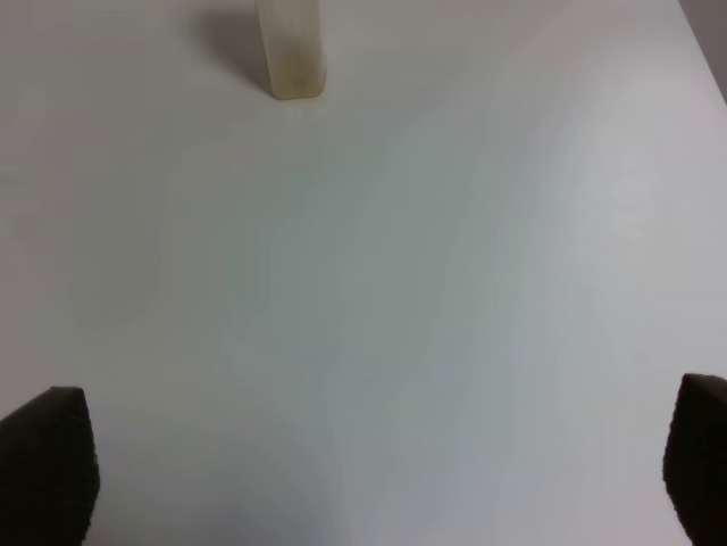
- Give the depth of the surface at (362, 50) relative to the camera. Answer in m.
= 0.492
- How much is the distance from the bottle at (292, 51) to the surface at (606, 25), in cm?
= 25.3
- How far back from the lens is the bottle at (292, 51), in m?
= 0.424
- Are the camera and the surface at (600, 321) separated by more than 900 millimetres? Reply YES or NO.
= NO
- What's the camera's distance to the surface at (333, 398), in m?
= 0.336
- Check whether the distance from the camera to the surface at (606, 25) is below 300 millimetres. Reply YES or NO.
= NO
